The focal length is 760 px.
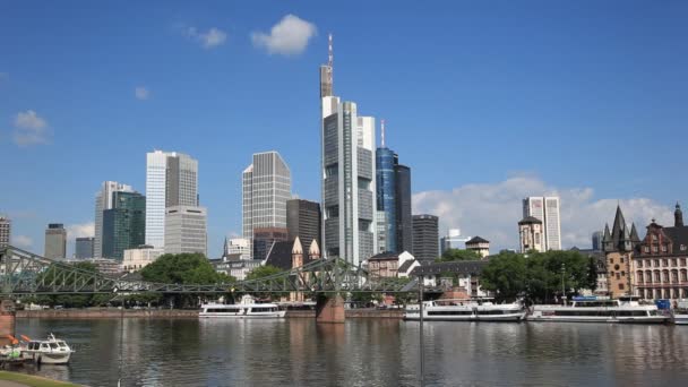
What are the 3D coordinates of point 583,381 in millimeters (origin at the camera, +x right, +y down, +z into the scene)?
(20646, 16253, 65625)

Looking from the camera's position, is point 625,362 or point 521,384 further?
point 625,362

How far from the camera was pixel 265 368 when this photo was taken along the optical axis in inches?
3086

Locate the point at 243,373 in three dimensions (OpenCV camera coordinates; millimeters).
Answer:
(-9692, 17468, 73625)

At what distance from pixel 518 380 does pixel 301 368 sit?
22.7 m

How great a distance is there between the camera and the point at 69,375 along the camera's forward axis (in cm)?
7294

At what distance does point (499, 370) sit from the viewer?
242ft

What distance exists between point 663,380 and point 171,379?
43441 millimetres

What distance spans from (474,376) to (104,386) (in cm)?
3284

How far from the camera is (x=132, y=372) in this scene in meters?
75.1

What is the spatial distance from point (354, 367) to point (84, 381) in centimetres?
2656

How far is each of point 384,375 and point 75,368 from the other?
32557 mm

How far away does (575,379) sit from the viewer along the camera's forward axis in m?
67.0

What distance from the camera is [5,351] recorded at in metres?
79.9

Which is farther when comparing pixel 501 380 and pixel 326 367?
pixel 326 367

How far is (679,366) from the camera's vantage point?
74188mm

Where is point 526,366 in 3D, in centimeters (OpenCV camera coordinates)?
(1839, 1737, 7656)

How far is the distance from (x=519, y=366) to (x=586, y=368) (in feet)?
21.1

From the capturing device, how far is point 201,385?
6562 centimetres

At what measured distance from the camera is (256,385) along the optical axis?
65.4 m
